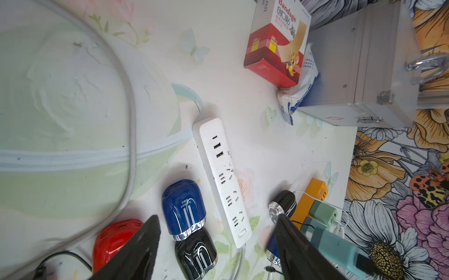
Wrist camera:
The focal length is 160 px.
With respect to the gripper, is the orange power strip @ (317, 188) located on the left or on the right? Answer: right
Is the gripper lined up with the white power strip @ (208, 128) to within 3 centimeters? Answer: yes
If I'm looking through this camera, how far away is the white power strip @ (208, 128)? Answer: about 23 centimeters
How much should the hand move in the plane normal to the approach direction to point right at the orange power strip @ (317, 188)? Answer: right by 27 centimeters, down by 23 centimeters
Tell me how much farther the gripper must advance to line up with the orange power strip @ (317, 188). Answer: about 26 centimeters
